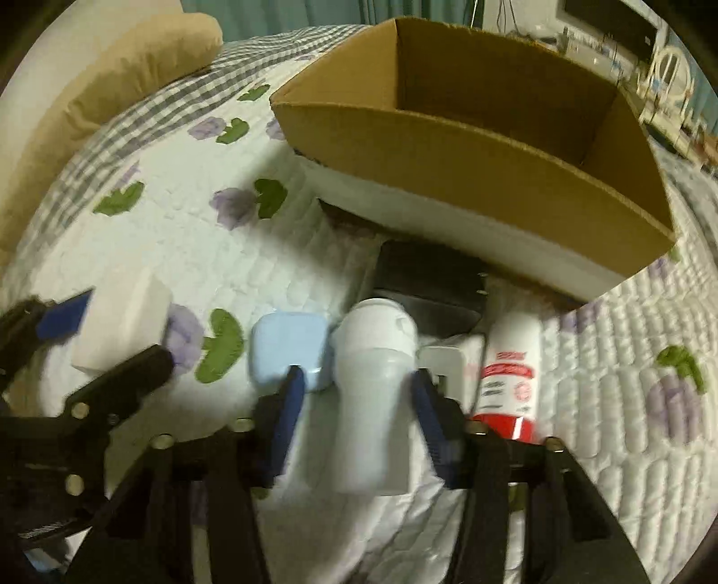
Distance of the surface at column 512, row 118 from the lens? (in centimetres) about 20.6cm
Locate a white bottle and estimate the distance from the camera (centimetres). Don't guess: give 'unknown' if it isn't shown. column 373, row 404, 11.4cm
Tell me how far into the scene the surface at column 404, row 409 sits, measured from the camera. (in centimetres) about 11.5cm
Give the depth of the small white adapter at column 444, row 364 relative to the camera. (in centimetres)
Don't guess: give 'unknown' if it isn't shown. about 13.8cm
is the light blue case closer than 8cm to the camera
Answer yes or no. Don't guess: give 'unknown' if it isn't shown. no
